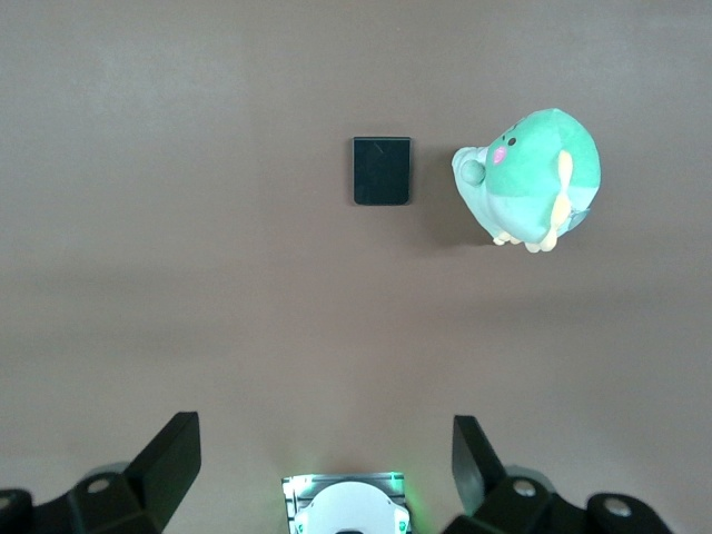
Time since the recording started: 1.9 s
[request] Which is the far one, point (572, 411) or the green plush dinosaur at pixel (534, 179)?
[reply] That's point (572, 411).
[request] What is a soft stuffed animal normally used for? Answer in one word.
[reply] Play
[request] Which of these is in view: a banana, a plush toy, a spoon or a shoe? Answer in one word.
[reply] Plush
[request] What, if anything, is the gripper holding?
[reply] Nothing
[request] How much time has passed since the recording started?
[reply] 1.9 seconds
